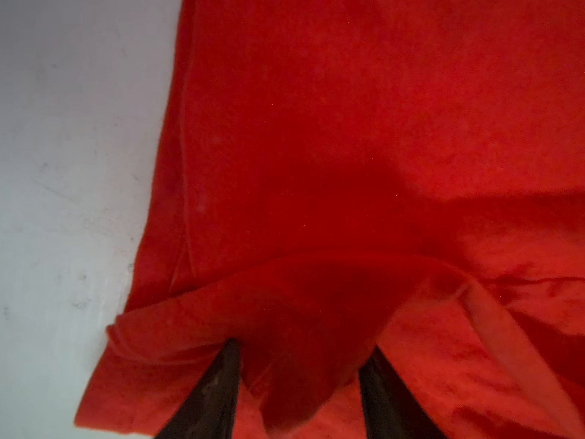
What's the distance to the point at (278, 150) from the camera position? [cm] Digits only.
8.5

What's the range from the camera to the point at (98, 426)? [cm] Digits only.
9.2

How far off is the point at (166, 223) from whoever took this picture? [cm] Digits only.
9.0

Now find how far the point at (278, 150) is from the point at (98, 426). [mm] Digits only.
115

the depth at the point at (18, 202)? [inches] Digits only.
3.5

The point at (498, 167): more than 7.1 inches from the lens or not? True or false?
False.

